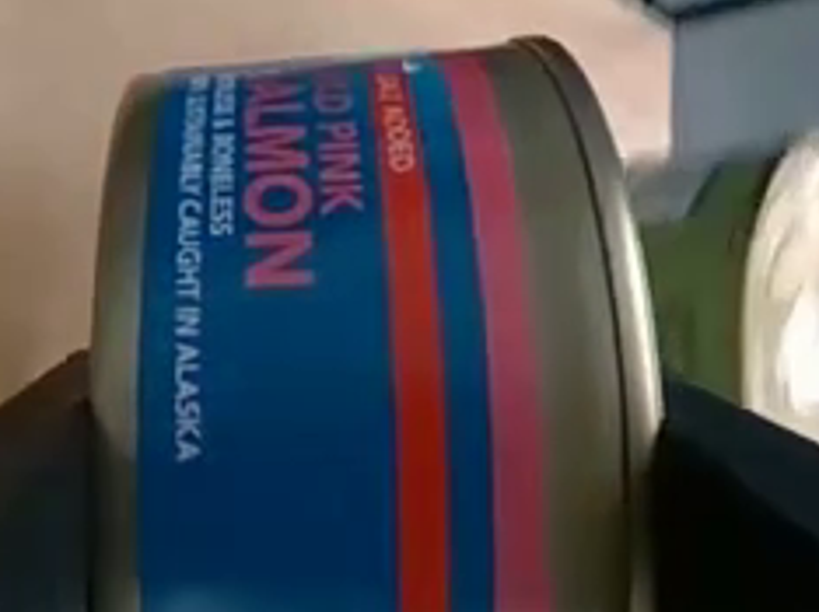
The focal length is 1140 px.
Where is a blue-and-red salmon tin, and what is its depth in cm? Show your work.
Position in the image: (358, 428)
Endpoints: (99, 433), (656, 433)
Apparent size = 656 - 99 = 557 px
True size ≈ 4.2 cm
Distance = focal length * true size / apparent size = 1140 * 4.2 / 557 = 8.6 cm
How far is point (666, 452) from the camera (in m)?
0.084
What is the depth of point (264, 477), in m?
0.083
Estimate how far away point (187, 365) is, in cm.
8.6
